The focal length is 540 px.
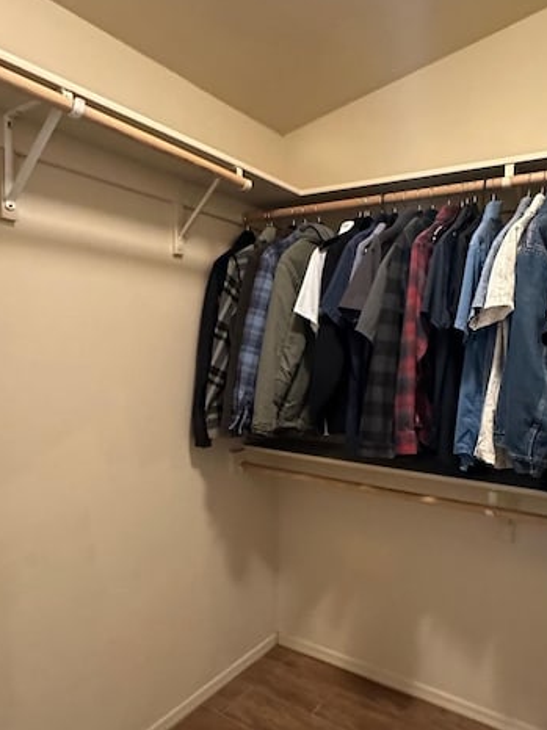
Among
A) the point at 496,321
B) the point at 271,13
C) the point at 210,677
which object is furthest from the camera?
the point at 210,677

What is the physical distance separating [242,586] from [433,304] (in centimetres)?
152

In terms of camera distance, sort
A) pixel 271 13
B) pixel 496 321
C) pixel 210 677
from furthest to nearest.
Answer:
pixel 210 677 → pixel 271 13 → pixel 496 321

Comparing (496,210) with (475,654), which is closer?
(496,210)

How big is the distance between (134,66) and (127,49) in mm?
50

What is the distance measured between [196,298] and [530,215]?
3.81 ft

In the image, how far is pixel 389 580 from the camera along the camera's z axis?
2250 mm

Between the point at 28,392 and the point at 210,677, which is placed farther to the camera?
the point at 210,677

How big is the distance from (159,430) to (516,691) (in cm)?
166

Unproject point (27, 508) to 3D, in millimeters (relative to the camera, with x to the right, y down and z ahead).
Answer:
(-704, 419, 1567)

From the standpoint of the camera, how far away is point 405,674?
2207 millimetres

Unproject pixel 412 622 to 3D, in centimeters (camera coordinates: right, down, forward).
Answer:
(59, 108, 219)

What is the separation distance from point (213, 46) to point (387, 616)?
89.9 inches

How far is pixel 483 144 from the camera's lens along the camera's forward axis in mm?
2006

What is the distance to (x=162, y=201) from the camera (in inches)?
75.5

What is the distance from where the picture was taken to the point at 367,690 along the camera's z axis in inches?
87.4

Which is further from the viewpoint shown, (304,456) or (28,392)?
(304,456)

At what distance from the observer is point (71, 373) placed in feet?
5.51

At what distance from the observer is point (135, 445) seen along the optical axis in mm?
1880

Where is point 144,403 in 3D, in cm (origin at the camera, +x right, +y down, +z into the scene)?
(-44, 14, 191)

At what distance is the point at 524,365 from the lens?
138cm

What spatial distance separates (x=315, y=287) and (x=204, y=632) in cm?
146

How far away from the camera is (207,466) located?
2.17m
